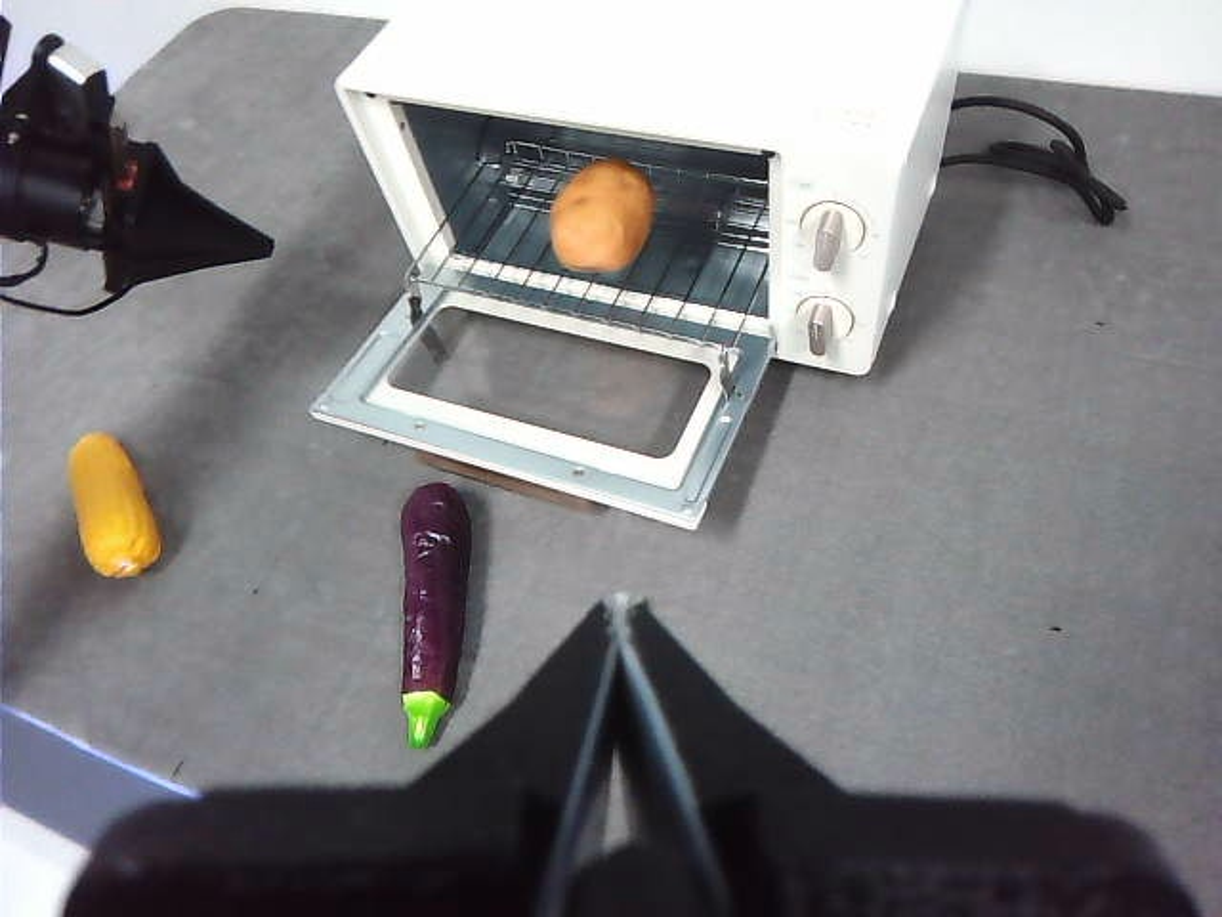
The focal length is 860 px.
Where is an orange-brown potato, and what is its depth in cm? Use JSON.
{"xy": [600, 214], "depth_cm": 55.6}
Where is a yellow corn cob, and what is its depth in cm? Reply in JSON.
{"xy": [109, 505], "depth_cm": 59.5}
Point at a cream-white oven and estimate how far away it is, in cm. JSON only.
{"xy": [841, 75], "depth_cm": 49.2}
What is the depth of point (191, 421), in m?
0.678
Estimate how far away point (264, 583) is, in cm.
58.9
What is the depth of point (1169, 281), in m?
0.635
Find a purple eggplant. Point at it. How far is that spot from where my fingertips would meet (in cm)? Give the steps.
Where the fingertips would meet: at (625, 622), depth ≈ 13.4 cm
Purple eggplant: at (434, 574), depth ≈ 53.8 cm
Ahead = object depth - fingertip depth = 53.8 - 13.4 = 40.4 cm
Right of the fingertips ≈ -12.0 cm
Down from the fingertips ≈ 4.8 cm
Total distance = √(ahead² + right² + down²) = √(40.4² + (-12.0)² + 4.8²) = 42.4 cm
